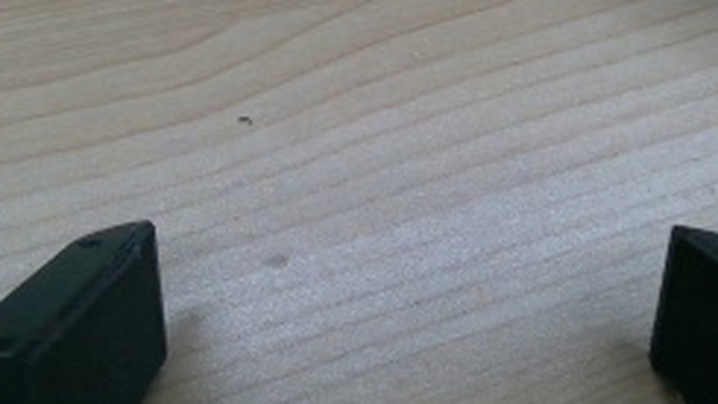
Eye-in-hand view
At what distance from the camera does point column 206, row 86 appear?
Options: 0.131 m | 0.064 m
0.131 m
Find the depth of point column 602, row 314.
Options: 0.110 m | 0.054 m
0.110 m
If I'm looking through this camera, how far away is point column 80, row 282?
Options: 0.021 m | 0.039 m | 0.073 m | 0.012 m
0.073 m
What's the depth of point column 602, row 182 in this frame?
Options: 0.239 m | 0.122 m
0.122 m
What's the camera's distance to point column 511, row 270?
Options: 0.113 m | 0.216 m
0.113 m
